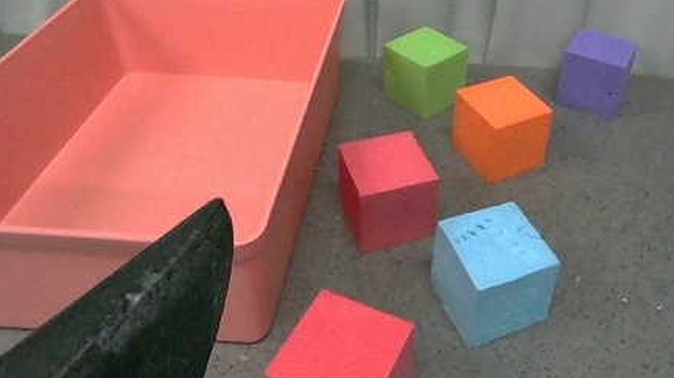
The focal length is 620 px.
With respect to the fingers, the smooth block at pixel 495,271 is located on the right.
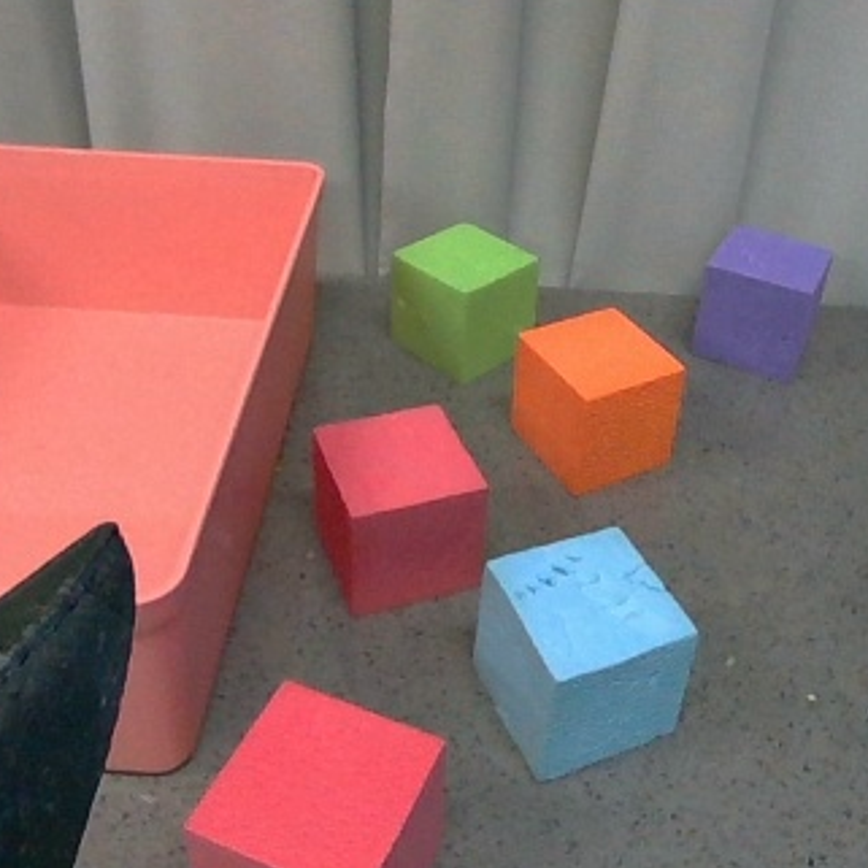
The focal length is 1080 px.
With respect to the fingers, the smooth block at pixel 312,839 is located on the left.
